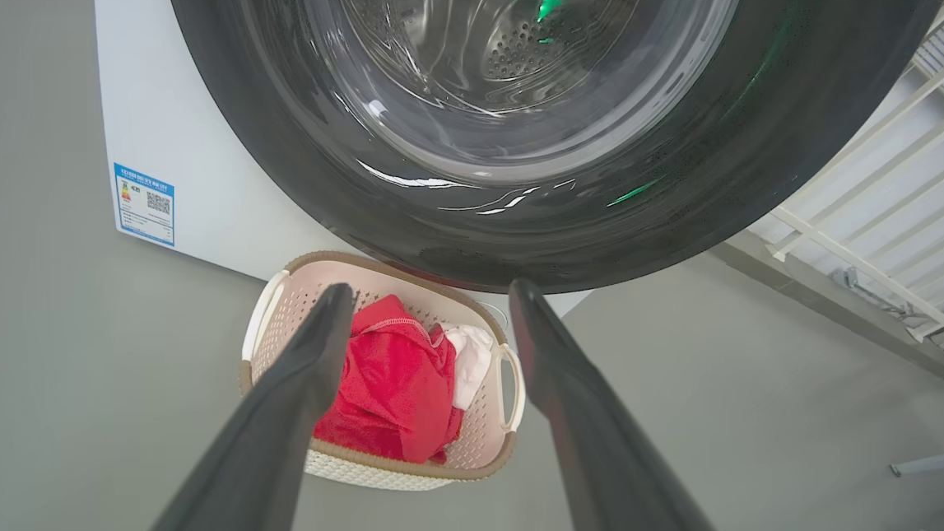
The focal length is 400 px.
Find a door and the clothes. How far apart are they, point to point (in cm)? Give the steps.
Door: pixel (298, 164), depth ≈ 38.0 cm
Clothes: pixel (388, 386), depth ≈ 41.9 cm
Gap across the image ≈ 24.0 cm
Depth gap = 41.9 - 38.0 = 3.9 cm
Total distance = √(gap across the image² + depth gap²) = √(24.0² + 3.9²) = 24.3 cm
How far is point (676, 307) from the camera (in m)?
1.03
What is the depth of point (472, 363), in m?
0.50
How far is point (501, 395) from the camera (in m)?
0.48
